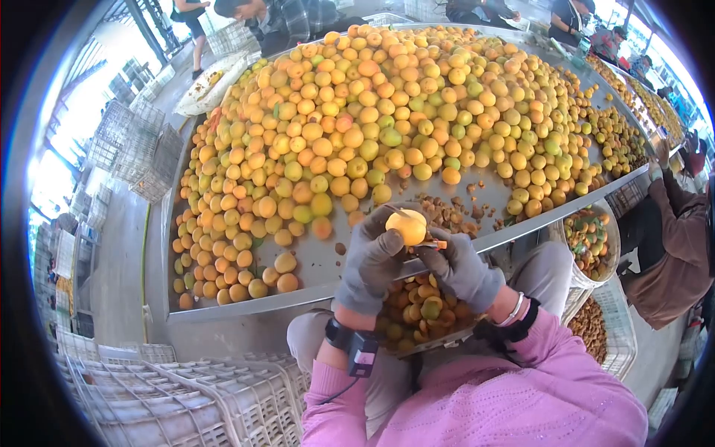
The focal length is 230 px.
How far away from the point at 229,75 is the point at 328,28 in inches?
22.76

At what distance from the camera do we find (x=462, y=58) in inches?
16.28

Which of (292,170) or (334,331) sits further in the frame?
(292,170)

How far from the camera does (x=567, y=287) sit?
0.342 metres

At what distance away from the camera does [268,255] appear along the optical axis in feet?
1.552

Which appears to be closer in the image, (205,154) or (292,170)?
(292,170)

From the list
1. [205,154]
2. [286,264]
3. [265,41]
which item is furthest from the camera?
[265,41]

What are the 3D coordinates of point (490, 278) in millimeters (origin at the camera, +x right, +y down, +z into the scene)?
(158, 73, 283)

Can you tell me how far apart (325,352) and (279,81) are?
578 millimetres

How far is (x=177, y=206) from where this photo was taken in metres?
0.510

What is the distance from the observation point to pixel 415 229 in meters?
0.252

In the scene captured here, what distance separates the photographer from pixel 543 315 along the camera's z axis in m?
0.264

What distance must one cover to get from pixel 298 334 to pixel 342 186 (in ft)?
1.004

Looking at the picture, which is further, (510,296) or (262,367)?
(262,367)

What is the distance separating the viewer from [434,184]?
1.678ft

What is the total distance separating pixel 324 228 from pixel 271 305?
184mm

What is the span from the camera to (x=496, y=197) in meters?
0.492

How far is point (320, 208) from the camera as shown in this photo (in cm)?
45.6

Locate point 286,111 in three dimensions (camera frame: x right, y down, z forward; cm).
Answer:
(-20.9, -26.6, 45.9)

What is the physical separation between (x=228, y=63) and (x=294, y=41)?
345 mm

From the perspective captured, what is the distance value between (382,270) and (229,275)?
0.367 m

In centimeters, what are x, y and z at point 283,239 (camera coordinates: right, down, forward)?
(-19.3, 2.8, 45.0)

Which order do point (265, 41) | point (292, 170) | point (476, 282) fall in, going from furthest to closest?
point (265, 41) > point (292, 170) > point (476, 282)
